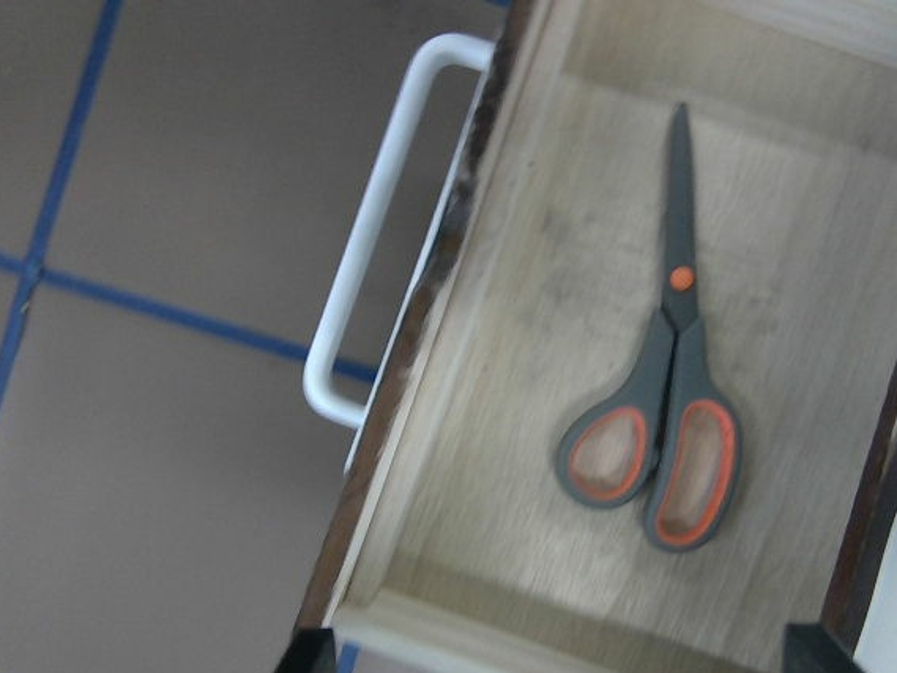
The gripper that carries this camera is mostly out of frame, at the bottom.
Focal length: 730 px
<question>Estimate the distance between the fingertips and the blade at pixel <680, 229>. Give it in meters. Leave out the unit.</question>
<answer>0.212</answer>
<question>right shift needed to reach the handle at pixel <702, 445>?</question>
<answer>yes</answer>
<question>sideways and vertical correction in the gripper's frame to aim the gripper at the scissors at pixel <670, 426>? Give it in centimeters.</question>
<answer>right by 6.1, up by 2.2</answer>
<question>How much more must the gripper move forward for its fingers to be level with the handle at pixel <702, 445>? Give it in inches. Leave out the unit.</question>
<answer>6.1</answer>
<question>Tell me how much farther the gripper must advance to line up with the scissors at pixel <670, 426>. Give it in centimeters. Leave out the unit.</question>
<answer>15.4</answer>
